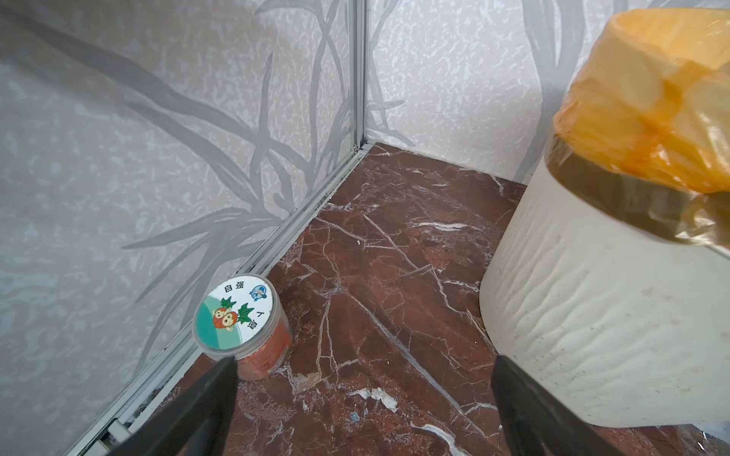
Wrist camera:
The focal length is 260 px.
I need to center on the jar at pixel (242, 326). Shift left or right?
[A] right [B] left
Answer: [B]
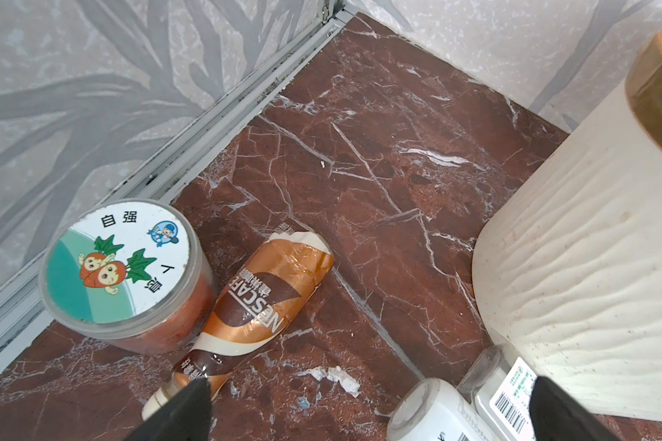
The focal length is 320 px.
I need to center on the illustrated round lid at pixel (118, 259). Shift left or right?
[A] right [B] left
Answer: [B]
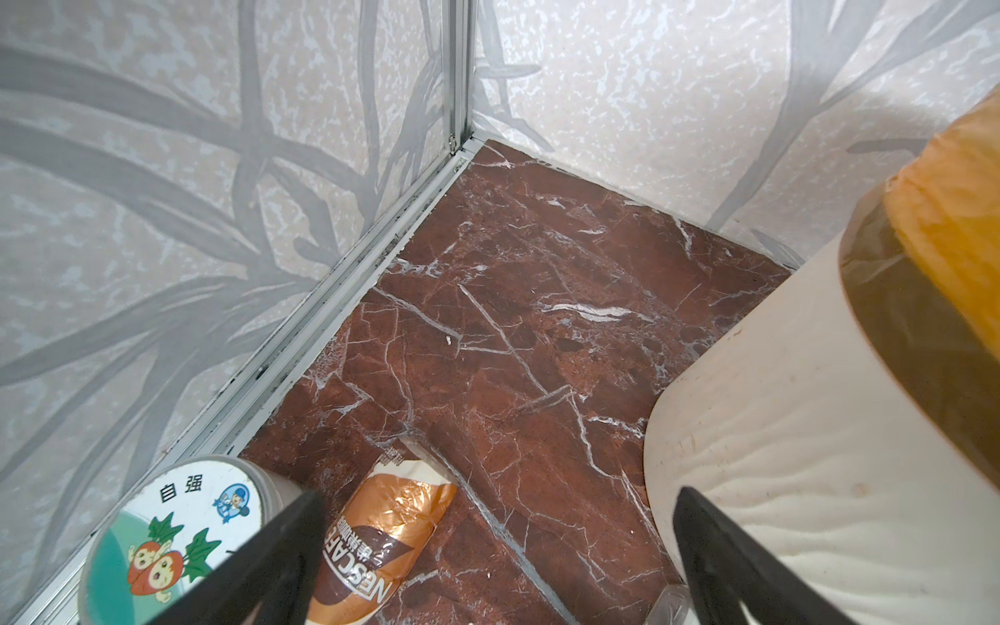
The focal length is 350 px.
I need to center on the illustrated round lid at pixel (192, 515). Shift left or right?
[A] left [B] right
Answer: [A]
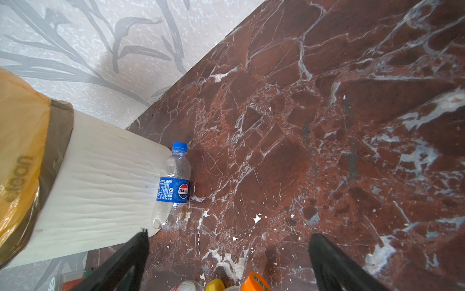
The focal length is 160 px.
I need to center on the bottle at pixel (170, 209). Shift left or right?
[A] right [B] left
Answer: [B]
